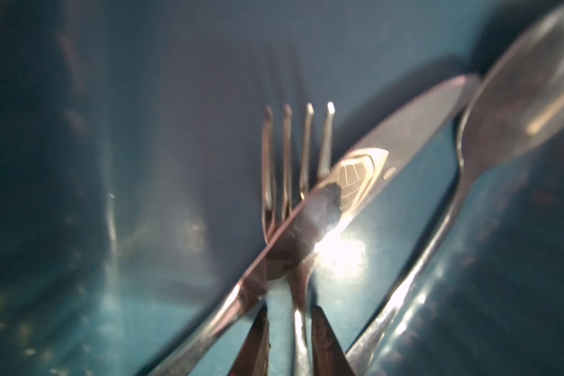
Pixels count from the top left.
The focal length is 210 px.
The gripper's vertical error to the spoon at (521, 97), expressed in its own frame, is 84mm up.
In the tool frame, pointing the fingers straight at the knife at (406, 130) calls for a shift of 37mm right and 76mm up.
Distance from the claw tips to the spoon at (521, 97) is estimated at 109mm.
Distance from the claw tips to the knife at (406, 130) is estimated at 84mm.
